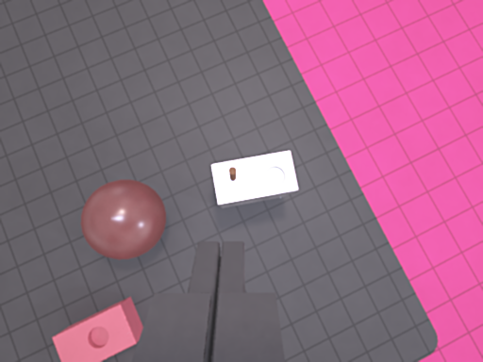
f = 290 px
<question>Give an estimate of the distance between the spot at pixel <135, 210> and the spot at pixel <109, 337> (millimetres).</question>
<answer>114 millimetres</answer>
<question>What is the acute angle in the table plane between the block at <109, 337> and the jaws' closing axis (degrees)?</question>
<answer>25 deg</answer>
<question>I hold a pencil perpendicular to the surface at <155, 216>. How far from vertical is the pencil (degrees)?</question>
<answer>63 deg</answer>
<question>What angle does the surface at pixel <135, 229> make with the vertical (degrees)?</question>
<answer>54 deg</answer>
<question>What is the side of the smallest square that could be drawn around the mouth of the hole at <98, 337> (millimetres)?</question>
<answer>17 millimetres</answer>
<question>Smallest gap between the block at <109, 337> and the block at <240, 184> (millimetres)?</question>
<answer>118 millimetres</answer>
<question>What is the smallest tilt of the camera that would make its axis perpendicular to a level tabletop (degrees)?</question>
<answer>7 deg</answer>
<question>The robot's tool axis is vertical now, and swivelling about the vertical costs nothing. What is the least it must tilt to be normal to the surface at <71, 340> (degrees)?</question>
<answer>0 deg</answer>
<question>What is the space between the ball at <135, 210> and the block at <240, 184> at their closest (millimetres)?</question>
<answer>47 millimetres</answer>
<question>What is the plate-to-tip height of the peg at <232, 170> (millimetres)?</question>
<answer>35 millimetres</answer>
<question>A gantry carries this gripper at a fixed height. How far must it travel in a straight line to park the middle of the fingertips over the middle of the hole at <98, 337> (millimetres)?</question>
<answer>133 millimetres</answer>
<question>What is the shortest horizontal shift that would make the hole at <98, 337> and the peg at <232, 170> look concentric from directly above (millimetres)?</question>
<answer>170 millimetres</answer>
